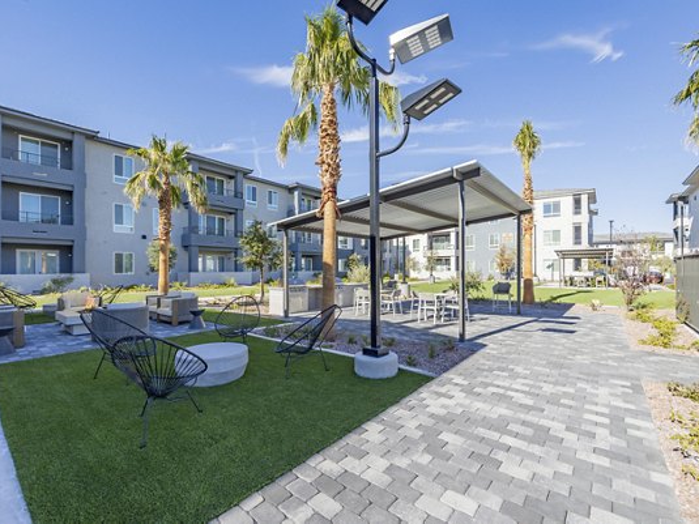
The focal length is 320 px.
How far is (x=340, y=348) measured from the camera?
24.1ft

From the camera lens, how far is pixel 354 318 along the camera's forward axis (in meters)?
12.0

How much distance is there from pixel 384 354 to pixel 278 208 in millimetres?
32061

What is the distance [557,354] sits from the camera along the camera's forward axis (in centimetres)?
703

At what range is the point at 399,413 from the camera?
13.4 feet

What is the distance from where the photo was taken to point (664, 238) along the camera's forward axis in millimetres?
58982

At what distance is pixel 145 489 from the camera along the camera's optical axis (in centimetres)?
257

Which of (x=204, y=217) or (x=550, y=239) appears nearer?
(x=204, y=217)

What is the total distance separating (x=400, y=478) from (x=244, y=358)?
10.7 ft

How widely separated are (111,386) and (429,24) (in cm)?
704

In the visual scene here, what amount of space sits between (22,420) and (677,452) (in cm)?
718

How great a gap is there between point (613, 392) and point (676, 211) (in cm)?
4982

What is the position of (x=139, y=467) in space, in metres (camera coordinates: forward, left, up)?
(2.86, 1.91, -1.86)

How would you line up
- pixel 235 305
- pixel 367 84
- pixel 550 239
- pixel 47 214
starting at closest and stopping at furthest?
pixel 367 84
pixel 235 305
pixel 47 214
pixel 550 239

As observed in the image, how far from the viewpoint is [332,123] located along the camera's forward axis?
8076 millimetres

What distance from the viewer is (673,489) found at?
2.77 metres

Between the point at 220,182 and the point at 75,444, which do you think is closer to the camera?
the point at 75,444

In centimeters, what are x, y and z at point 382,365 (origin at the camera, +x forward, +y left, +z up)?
(529, -53, -170)

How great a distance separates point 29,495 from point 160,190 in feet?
49.0

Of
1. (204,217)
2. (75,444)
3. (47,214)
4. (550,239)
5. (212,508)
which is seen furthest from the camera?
(550,239)

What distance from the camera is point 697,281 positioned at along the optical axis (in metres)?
9.01

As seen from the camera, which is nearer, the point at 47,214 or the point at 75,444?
the point at 75,444

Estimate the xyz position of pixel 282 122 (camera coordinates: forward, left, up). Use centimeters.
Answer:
(884, 186, 388)
